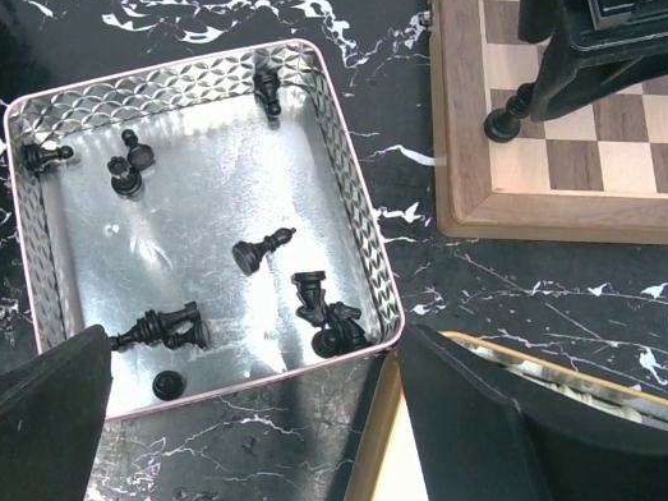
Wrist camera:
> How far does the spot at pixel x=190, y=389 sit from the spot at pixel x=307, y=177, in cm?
13.8 cm.
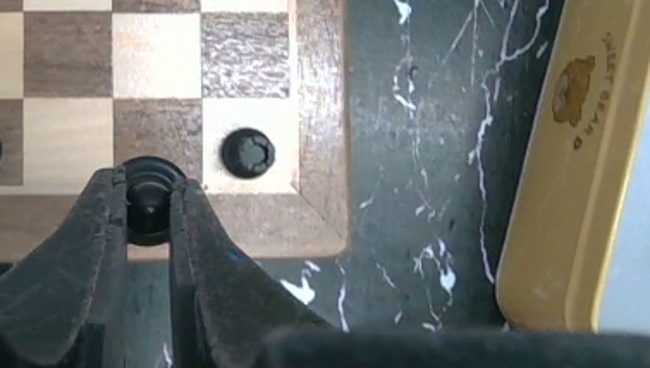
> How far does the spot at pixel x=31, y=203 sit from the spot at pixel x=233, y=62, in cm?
8.4 cm.
